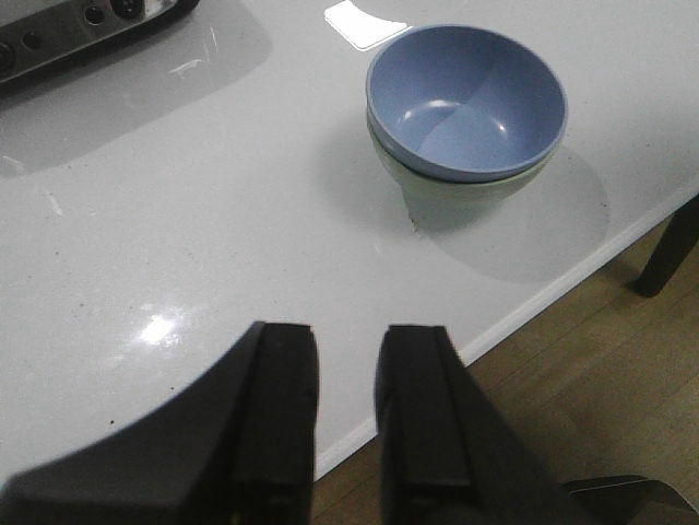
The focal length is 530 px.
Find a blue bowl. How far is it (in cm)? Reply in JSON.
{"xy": [466, 106], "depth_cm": 41.6}
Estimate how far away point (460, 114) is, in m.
0.414
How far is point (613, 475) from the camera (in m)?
0.985
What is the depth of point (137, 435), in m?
0.075
